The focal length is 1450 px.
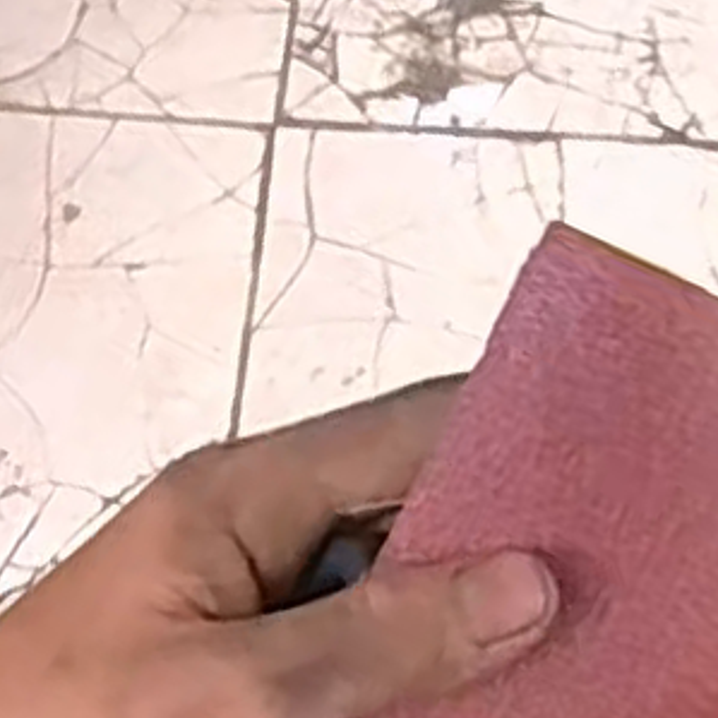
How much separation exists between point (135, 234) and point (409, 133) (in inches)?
8.25

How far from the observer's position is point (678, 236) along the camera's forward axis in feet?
3.21

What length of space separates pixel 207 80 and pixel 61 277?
0.660ft

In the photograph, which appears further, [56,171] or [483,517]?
[56,171]

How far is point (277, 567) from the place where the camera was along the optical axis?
9.61 inches

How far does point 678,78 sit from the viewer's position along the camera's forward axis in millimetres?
1050

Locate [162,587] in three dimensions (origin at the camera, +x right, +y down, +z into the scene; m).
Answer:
(-0.032, 0.037, 0.235)

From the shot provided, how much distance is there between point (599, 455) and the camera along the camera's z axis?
0.774 ft

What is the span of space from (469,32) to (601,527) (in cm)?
89.1

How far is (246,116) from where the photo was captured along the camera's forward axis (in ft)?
3.41

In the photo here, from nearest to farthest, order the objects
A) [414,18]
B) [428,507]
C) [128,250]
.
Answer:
1. [428,507]
2. [128,250]
3. [414,18]

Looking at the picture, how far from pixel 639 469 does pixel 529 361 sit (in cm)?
2.5

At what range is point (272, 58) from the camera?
107.3 cm

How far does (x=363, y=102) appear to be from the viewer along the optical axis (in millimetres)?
1053

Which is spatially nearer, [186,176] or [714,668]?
[714,668]

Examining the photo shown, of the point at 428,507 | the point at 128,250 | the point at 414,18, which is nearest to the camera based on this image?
the point at 428,507

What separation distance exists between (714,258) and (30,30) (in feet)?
1.72

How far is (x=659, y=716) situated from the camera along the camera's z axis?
0.778 feet

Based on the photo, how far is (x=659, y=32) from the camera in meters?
1.07

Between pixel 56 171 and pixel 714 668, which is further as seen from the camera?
pixel 56 171

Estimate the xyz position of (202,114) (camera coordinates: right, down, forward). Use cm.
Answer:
(-11.2, -17.6, 104.2)

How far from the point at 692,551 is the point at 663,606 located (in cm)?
1.0

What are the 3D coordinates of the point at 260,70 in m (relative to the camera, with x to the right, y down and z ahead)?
(-0.072, -0.211, 1.067)
